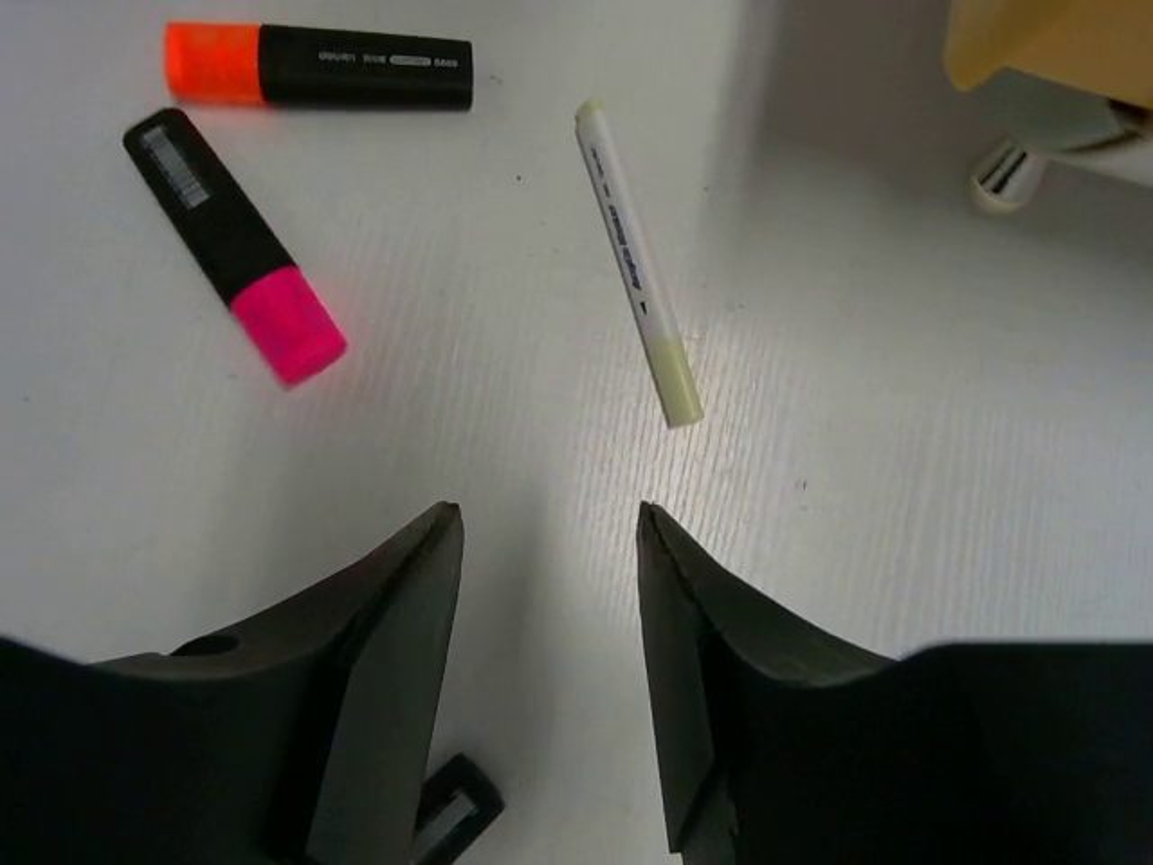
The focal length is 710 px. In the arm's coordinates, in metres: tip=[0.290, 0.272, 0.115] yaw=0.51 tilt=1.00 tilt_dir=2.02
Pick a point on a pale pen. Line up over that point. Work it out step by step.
Pale pen: at (635, 253)
Where the gripper would land: (533, 522)
Gap right in the image ≈ 0.034 m
Gap up in the image ≈ 0.096 m
Image right, in the arm's axes = (cos(yaw), sin(yaw)) = (cos(0.51), sin(0.51)) = (0.873, 0.488)
Image up, in the arm's axes = (-sin(yaw), cos(yaw)) = (-0.488, 0.873)
Move = gap right × image right + gap up × image up = 0.034 × (0.873, 0.488) + 0.096 × (-0.488, 0.873) = (-0.017, 0.100) m
New position = tip + move = (0.290, 0.272) + (-0.017, 0.100) = (0.273, 0.372) m
Distance to move = √((-0.017)² + 0.100²) = 0.101 m
Lined up before moving (within 0.02 m)? 0.101 ≥ 0.02, so no
